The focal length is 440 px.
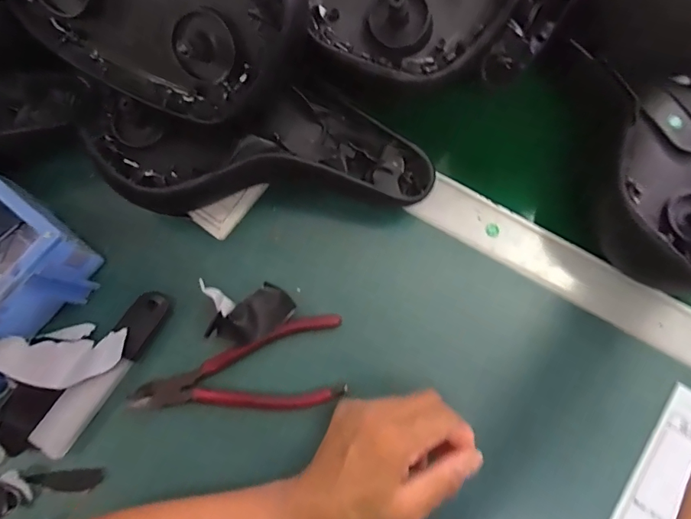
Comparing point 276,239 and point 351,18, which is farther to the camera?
point 276,239

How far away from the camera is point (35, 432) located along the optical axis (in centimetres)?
30.8

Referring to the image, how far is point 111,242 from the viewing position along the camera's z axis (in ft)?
1.169

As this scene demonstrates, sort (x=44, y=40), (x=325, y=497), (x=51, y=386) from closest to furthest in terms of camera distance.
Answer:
(x=325, y=497), (x=44, y=40), (x=51, y=386)

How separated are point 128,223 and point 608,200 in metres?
0.361

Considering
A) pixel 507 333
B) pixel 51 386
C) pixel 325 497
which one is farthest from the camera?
pixel 507 333

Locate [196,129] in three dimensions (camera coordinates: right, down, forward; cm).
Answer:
(-10.5, -9.1, 31.3)

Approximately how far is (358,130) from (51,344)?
26.5 cm

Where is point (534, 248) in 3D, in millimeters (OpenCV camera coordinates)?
(149, -9, 347)

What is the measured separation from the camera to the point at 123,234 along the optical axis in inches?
14.05

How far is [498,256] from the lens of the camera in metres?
0.346

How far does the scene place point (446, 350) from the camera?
0.370 meters

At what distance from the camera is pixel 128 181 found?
0.941 feet

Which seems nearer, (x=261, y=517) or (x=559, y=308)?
(x=261, y=517)

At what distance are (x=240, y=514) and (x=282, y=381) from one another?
4.07 inches

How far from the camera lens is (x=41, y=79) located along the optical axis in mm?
334

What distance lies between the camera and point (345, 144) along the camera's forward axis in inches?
12.59

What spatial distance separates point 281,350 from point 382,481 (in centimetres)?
13.6

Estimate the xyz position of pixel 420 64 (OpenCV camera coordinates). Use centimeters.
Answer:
(5.0, -12.9, 29.4)

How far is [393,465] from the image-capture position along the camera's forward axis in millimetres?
254

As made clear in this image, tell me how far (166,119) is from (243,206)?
0.083 metres

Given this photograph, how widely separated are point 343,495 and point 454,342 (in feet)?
0.535

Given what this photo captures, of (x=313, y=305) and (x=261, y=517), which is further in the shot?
(x=313, y=305)
